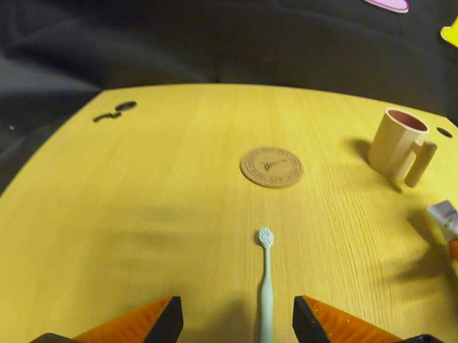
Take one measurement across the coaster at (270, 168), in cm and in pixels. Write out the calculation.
Physical size ≈ 9.2 cm
Edge pixels: (239, 167), (303, 167)
Apparent size = 303 - 239 = 64 px
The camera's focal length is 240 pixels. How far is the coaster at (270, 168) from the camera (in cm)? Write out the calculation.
Depth = focal length · physical size / apparent size = 240 · 9.2 / 64 = 34.5 cm
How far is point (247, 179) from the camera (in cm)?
32.0
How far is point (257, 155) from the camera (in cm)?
35.8
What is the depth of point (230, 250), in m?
0.24
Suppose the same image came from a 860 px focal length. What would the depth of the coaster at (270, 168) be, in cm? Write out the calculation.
Depth = focal length · physical size / apparent size = 860 · 9.2 / 64 = 123.6 cm
